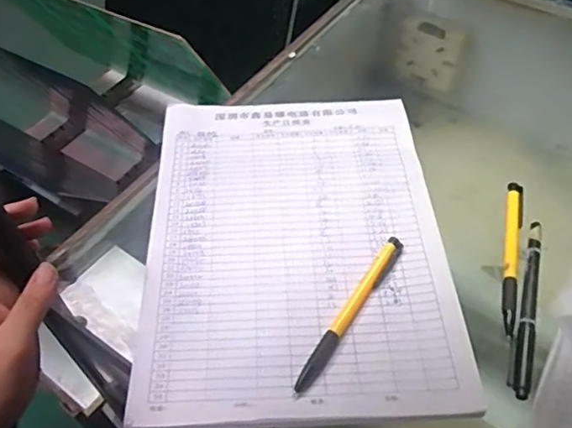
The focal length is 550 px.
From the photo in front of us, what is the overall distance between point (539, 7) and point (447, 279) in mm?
407

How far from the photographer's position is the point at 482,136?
0.750 m

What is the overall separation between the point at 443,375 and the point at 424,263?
83mm

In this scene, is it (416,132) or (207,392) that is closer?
(207,392)

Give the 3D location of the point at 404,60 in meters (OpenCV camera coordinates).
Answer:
(0.161, -0.210, 0.750)

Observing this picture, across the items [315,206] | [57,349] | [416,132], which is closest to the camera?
[315,206]

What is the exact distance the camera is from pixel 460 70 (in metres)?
0.730

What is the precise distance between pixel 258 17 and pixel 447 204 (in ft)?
1.325

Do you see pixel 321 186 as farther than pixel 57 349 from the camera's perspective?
No

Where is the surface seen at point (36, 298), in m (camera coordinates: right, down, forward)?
(-0.162, 0.055, 0.355)

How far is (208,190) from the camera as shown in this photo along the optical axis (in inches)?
17.54

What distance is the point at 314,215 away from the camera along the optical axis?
429 mm

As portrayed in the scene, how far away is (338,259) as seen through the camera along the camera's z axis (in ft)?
1.327

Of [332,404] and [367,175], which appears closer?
[332,404]

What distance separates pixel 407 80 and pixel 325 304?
1.580 ft

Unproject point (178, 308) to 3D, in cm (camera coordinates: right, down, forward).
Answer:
(-7.4, 6.5, 38.1)

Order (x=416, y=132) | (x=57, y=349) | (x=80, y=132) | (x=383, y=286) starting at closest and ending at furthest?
(x=383, y=286), (x=57, y=349), (x=416, y=132), (x=80, y=132)

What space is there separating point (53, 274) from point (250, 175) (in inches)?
6.67

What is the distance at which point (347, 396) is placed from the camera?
34.2 cm

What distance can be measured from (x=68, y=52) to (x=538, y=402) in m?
0.924

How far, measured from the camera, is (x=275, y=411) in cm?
33.4

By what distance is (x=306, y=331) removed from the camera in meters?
0.369

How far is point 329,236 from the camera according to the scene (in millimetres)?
417
